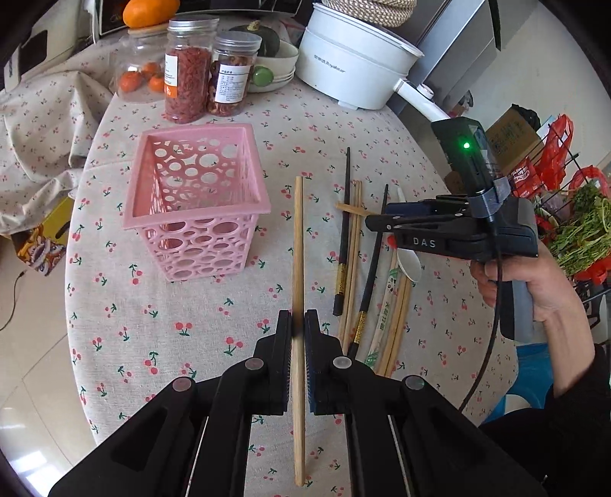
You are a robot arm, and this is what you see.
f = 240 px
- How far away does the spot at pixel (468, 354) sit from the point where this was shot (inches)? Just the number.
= 9.4
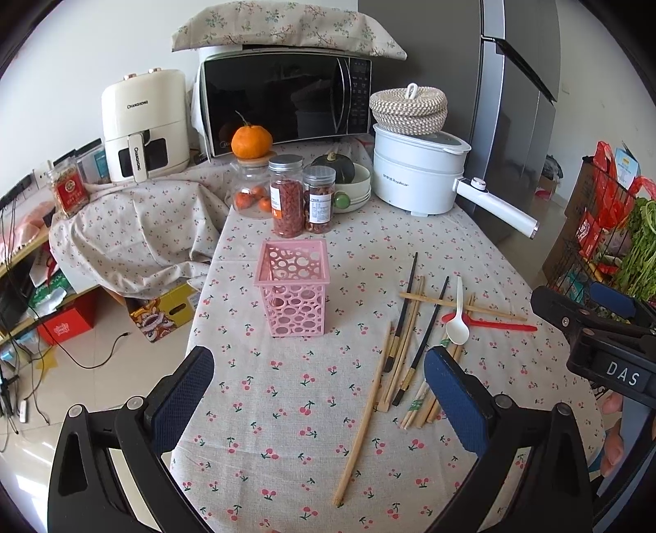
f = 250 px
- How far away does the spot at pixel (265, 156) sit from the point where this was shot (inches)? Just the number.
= 18.1
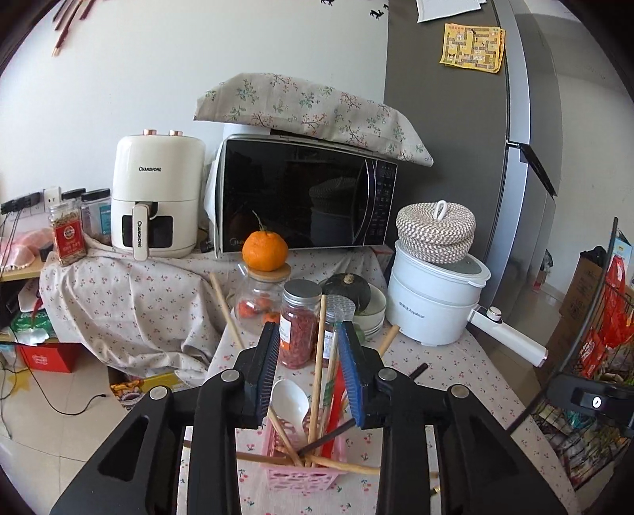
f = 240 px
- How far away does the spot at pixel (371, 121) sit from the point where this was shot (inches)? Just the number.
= 19.5
